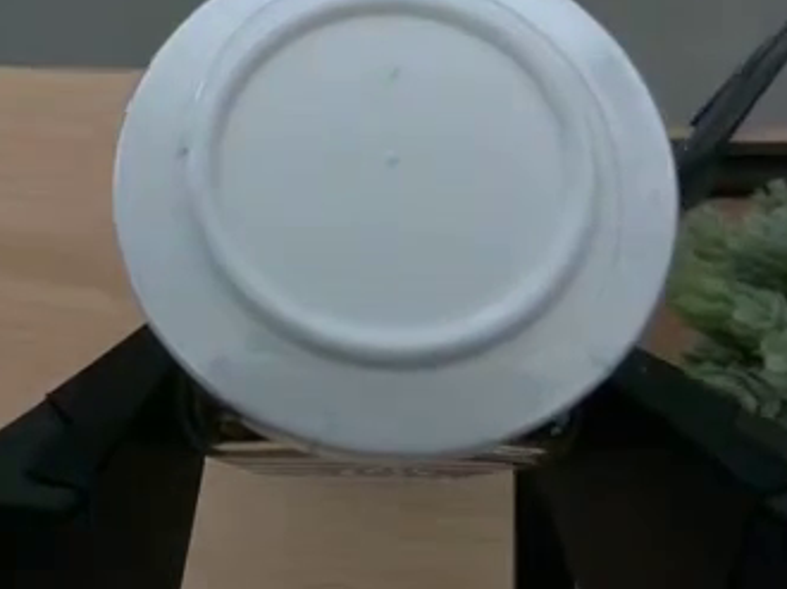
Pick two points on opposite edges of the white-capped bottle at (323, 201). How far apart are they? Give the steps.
Actual size ≈ 4.8 cm
Endpoints: (113, 201), (676, 201)
Size in the image = 676 − 113 = 563 px
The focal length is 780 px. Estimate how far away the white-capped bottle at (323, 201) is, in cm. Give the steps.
Distance = focal length × actual size / size in the image = 780 × 4.8 / 563 = 6.7 cm
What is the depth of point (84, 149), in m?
0.21
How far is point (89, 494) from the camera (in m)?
0.06
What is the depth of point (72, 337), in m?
0.20
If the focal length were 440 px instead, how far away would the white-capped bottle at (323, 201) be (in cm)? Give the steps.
Distance = focal length × actual size / size in the image = 440 × 4.8 / 563 = 3.8 cm
